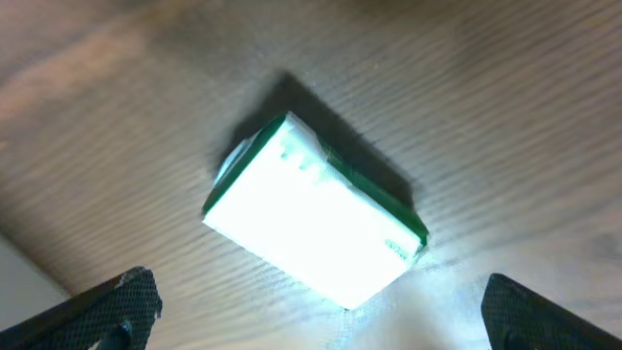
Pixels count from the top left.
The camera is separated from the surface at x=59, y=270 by 199 mm.
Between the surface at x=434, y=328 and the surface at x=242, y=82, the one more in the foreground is the surface at x=242, y=82.
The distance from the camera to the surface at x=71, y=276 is 200 mm.
